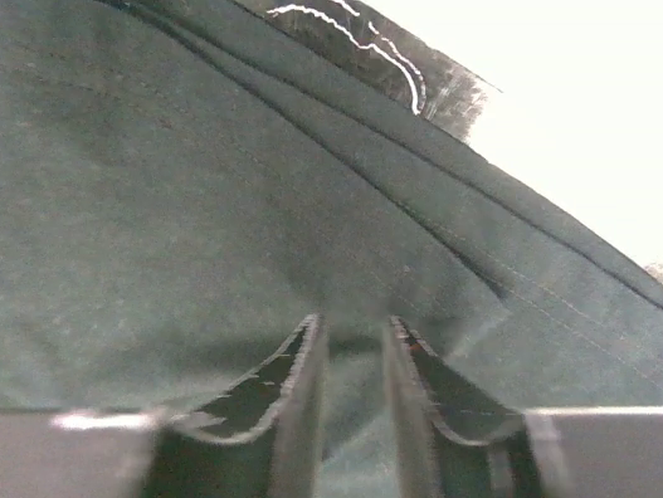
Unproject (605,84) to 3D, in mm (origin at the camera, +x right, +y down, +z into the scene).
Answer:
(69, -41, 121)

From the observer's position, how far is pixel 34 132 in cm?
14.8

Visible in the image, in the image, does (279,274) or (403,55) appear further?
(279,274)

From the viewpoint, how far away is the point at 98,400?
0.185 m

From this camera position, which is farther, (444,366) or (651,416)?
(444,366)

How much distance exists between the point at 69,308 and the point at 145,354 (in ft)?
0.098

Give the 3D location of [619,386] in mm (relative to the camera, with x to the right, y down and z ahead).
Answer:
(97, 46, 157)

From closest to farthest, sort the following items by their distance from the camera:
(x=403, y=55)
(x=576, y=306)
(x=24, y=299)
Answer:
(x=403, y=55)
(x=576, y=306)
(x=24, y=299)

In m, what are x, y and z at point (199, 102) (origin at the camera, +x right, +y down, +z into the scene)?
(-0.036, -0.040, 0.138)

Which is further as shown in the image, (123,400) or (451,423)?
(123,400)

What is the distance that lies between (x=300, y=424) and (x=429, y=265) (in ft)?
0.235

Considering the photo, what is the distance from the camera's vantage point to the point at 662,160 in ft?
0.415

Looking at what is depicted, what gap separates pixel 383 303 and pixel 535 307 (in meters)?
0.048

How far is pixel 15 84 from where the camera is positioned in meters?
0.142

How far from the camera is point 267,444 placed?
2.47 inches

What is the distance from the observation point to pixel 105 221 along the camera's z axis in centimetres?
15.9

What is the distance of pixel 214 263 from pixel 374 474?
104mm

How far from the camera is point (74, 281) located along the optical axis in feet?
0.557

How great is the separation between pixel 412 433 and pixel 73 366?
14.7 cm

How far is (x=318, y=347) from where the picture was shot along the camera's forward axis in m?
0.131

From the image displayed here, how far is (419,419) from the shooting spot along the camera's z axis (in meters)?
0.076

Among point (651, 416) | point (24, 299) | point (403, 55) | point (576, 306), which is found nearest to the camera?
point (651, 416)

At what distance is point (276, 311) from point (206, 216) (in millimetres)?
38
